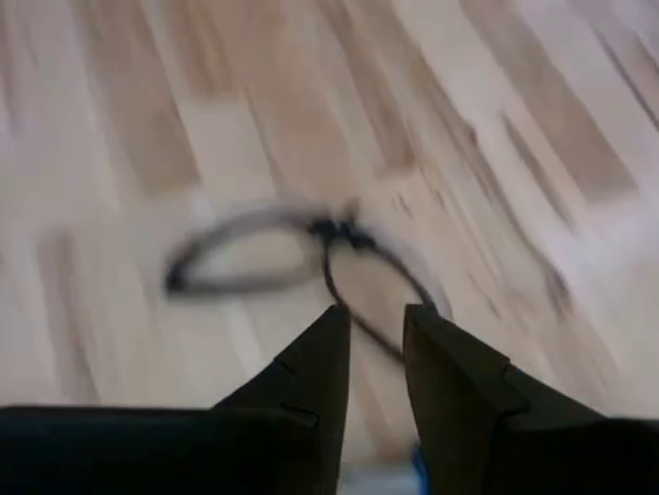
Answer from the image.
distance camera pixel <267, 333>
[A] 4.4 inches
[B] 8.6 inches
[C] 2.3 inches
[B]

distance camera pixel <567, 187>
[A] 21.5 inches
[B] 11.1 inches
[B]

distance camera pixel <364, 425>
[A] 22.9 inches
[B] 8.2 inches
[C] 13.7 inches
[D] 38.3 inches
[B]

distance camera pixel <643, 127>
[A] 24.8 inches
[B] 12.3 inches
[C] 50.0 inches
[B]

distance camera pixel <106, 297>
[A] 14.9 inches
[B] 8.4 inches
[B]

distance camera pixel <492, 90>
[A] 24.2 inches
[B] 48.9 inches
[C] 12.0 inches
[C]

